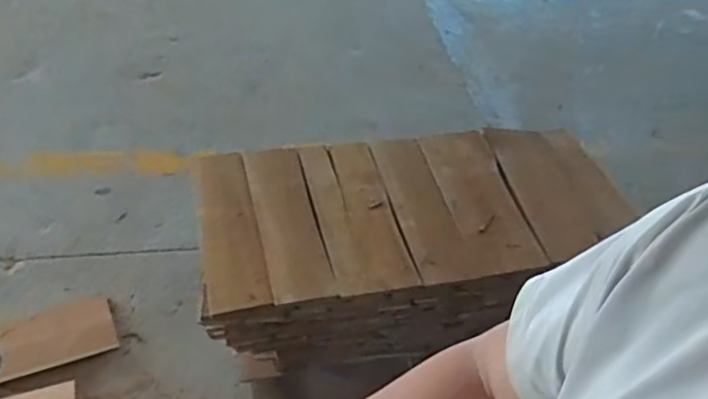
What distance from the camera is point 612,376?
0.307 meters

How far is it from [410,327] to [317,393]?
298mm

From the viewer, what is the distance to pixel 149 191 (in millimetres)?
2133

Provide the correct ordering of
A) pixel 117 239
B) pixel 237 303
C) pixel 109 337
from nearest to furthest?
pixel 237 303, pixel 109 337, pixel 117 239

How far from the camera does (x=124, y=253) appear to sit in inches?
76.41

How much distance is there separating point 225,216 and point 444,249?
532mm

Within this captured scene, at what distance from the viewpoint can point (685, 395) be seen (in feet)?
0.879

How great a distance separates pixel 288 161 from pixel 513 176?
605 mm

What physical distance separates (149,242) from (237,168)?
603 mm

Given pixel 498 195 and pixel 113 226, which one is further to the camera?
pixel 113 226

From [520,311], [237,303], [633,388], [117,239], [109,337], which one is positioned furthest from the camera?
[117,239]

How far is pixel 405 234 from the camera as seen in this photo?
1.491 m

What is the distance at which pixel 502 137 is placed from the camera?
1.782 metres

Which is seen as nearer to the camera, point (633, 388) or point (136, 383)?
point (633, 388)

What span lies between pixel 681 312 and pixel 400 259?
1.150 m

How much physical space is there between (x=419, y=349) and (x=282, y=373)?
0.352 m

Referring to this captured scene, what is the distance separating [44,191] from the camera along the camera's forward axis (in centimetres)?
203.6

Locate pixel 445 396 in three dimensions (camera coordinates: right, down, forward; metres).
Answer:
(0.076, 0.163, 0.505)

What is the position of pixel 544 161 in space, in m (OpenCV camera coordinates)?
(0.517, -0.103, 1.655)

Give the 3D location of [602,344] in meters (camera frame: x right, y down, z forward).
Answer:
(0.130, 0.076, 0.319)

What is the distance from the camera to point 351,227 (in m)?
1.484

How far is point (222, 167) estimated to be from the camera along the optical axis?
5.078 feet

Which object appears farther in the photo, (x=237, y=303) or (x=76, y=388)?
(x=76, y=388)
